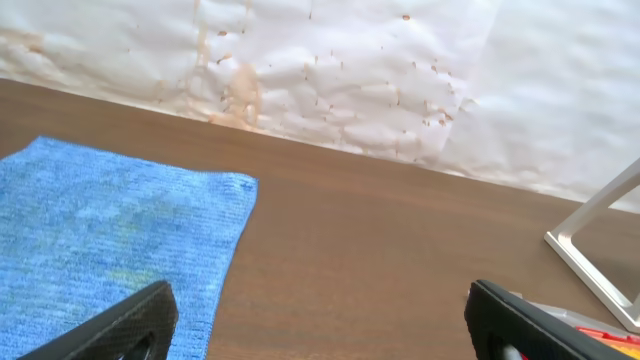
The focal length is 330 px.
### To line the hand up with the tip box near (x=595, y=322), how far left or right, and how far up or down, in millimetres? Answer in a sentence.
Lining up the fingers on the tip box near (x=595, y=322) means moving them 305mm right and 230mm down.

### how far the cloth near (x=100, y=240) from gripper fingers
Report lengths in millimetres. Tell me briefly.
Measured from the fingertips, the cloth near (x=100, y=240) is 295mm away.

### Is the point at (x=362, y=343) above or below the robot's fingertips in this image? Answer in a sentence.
In the image, the point at (x=362, y=343) is below the robot's fingertips.

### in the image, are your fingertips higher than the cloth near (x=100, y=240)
No.

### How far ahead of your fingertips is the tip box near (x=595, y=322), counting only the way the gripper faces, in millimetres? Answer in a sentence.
To be level with the tip box near (x=595, y=322), the gripper must still advance 203mm.

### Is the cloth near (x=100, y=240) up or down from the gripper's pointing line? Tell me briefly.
Go down.

